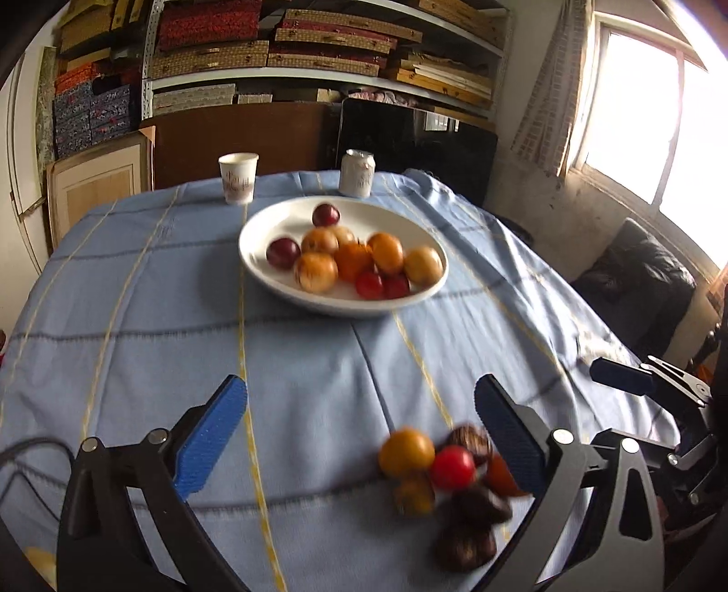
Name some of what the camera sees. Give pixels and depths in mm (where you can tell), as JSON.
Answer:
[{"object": "white plate", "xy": [273, 278]}, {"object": "paper cup", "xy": [238, 176], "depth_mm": 414}, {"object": "blue tablecloth", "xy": [137, 296], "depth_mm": 247}, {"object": "can", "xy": [357, 173], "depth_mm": 492}]

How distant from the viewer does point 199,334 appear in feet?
0.76

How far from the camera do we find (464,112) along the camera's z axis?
4.346 ft

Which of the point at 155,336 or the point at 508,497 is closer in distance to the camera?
the point at 508,497

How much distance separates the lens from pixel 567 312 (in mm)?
352

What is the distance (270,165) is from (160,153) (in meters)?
0.55

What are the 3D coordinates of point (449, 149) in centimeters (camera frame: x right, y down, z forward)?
(48.9, -82.0, 131.4)

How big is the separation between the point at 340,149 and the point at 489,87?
1071 millimetres

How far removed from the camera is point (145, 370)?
189 mm

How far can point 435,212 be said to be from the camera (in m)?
0.52

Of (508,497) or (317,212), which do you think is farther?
(317,212)

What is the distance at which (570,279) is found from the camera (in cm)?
118.1

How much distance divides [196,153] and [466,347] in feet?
4.25

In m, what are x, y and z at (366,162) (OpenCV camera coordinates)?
(0.011, -0.260, 0.484)

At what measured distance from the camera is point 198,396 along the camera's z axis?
18.8 cm

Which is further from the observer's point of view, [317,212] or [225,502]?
[317,212]

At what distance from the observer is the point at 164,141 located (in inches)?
33.97

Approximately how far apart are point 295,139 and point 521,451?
1.35m
